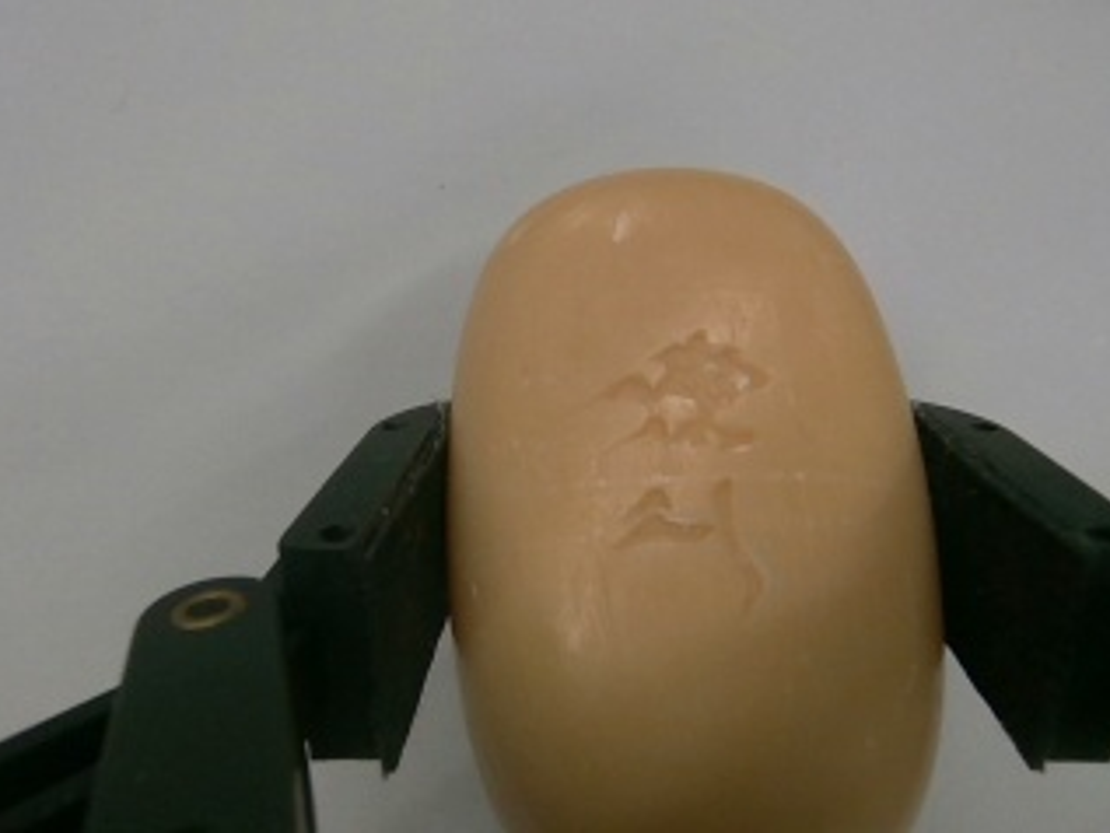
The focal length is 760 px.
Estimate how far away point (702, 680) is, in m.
0.070
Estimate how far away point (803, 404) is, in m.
0.080
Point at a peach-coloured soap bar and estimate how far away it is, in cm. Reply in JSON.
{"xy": [695, 589], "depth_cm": 7.3}
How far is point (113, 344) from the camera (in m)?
0.152
